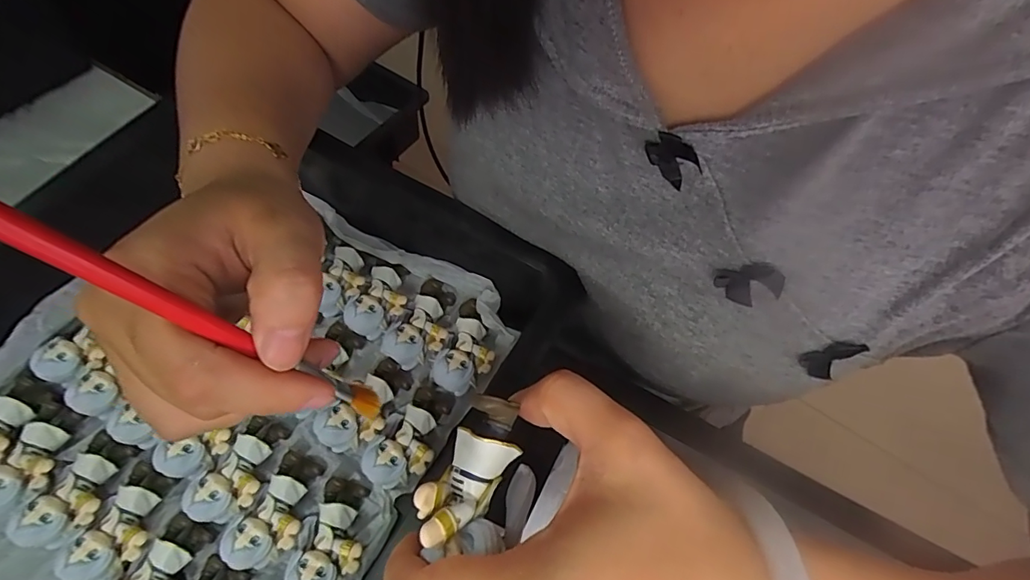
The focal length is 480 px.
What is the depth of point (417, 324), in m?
0.324
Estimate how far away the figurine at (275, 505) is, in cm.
27.9
